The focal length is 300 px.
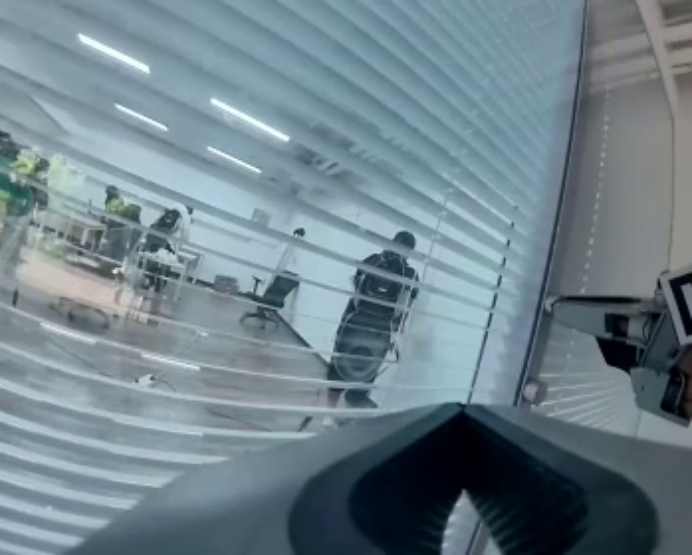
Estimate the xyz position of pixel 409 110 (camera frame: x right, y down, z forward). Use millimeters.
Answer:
(45, -139, 225)

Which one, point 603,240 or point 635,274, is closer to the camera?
point 603,240

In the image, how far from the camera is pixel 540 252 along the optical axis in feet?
1.047

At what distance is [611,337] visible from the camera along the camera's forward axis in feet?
0.675

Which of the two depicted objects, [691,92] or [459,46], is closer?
[459,46]

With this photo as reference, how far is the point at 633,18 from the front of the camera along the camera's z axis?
0.475 metres

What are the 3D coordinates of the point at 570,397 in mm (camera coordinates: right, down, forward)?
(358, 218, 393)

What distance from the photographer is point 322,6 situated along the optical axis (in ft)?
0.588

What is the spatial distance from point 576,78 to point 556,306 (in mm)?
400

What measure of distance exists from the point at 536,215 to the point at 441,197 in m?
0.161

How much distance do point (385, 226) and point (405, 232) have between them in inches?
0.75

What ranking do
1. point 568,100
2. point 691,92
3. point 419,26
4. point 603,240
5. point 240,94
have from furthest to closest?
point 691,92, point 603,240, point 568,100, point 419,26, point 240,94

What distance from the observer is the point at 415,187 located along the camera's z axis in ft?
0.780

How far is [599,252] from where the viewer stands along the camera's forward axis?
404 mm

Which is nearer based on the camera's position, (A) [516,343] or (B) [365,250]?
(B) [365,250]

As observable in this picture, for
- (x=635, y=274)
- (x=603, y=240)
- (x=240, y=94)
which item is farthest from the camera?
(x=635, y=274)

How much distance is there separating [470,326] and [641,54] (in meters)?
1.186

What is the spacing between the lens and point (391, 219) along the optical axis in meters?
0.236

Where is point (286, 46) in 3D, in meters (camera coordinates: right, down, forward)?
(-0.050, -0.150, 0.177)

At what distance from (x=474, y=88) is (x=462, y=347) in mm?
271

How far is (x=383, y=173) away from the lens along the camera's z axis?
224 millimetres

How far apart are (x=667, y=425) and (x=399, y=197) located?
139.7 cm

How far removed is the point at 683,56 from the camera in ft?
2.218
